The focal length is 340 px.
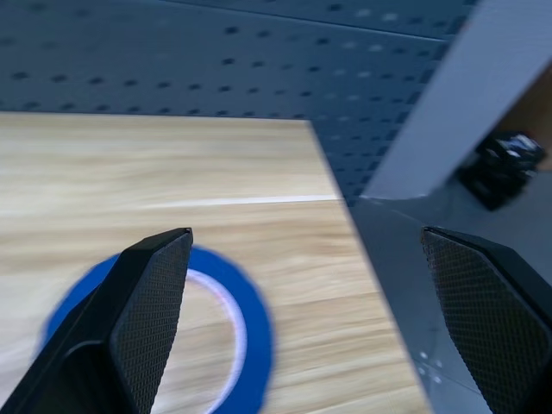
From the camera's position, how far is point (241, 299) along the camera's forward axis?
207 millimetres

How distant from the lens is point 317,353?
0.197 m

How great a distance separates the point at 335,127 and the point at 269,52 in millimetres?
140

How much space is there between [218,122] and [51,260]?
0.604 ft

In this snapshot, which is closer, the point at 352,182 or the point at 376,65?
the point at 376,65

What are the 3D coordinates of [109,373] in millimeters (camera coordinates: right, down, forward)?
(-28, 29, 58)

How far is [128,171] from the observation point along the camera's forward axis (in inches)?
10.09

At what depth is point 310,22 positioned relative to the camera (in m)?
0.293

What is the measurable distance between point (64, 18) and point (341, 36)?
0.225m

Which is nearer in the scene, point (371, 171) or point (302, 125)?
point (302, 125)

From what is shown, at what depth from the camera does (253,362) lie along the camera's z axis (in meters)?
0.186

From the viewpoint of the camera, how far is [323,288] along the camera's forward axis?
226 millimetres

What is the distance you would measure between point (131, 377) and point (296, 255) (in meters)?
0.180

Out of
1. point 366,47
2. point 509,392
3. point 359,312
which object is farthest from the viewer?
point 366,47

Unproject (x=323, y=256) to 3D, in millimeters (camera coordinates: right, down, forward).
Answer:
(37, 36, 243)

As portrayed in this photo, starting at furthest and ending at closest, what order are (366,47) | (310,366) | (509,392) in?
1. (366,47)
2. (310,366)
3. (509,392)

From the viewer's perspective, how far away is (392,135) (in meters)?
0.472

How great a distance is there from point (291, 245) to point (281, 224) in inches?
0.76

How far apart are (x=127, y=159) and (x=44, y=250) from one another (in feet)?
0.304

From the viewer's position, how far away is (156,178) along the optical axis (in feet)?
0.844

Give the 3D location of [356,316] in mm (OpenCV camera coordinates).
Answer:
(54, 71, 219)

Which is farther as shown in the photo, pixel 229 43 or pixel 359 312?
pixel 229 43

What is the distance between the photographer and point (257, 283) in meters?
0.217
